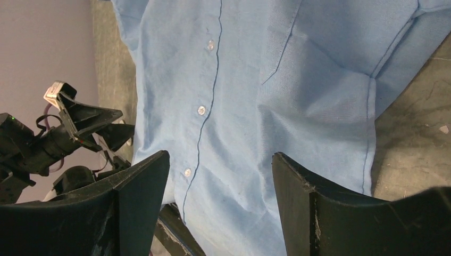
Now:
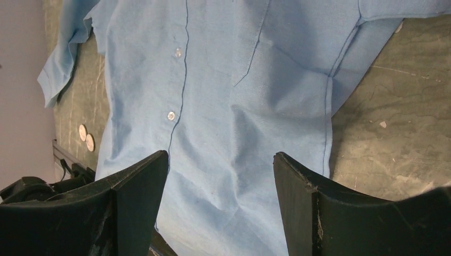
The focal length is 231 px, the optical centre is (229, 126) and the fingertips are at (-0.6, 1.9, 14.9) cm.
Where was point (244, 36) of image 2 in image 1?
[275, 28]
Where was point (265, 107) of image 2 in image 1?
[295, 110]
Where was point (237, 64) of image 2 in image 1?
[265, 60]
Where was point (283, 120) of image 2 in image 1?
[315, 124]
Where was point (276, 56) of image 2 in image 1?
[310, 52]
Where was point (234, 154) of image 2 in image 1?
[261, 157]
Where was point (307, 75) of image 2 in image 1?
[345, 75]
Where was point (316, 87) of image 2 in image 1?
[356, 88]
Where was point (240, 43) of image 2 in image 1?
[270, 36]
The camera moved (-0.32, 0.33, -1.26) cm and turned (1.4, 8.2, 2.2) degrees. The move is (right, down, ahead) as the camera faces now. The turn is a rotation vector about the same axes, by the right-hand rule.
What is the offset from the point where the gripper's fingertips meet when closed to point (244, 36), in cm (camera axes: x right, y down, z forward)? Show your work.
Same point in image 1: (275, 28)
Lens distortion: small
Corrected for the turn = (275, 28) rotated by (-1.4, -8.2, -2.2) degrees = (238, 35)
Parallax in x = 238 - 244 = -6 px, too small to triangulate
Depth ≈ 17.8 cm
Right of the camera = (x - centre x) · depth / focal length = (244 - 229) · 17.8 / 231 = 1.2 cm
Down from the camera = (y - centre y) · depth / focal length = (36 - 126) · 17.8 / 231 = -6.9 cm
From the fingertips = (right, down, depth) - fingertips = (1.2, -6.9, 17.8) - (-0.6, 1.9, 14.9) = (1.8, -8.8, 2.9) cm
Would the fingertips close on that exact spot? no
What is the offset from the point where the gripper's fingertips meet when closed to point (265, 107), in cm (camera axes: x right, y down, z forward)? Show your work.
Same point in image 1: (295, 110)
Lens distortion: small
Corrected for the turn = (295, 110) rotated by (-1.4, -8.2, -2.2) degrees = (260, 114)
Parallax in y = 114 - 107 = 7 px, too small to triangulate
Depth ≈ 18.4 cm
Right of the camera = (x - centre x) · depth / focal length = (265 - 229) · 18.4 / 231 = 2.9 cm
Down from the camera = (y - centre y) · depth / focal length = (107 - 126) · 18.4 / 231 = -1.5 cm
From the fingertips = (right, down, depth) - fingertips = (2.9, -1.5, 18.4) - (-0.6, 1.9, 14.9) = (3.5, -3.4, 3.5) cm
Would the fingertips close on that exact spot? no
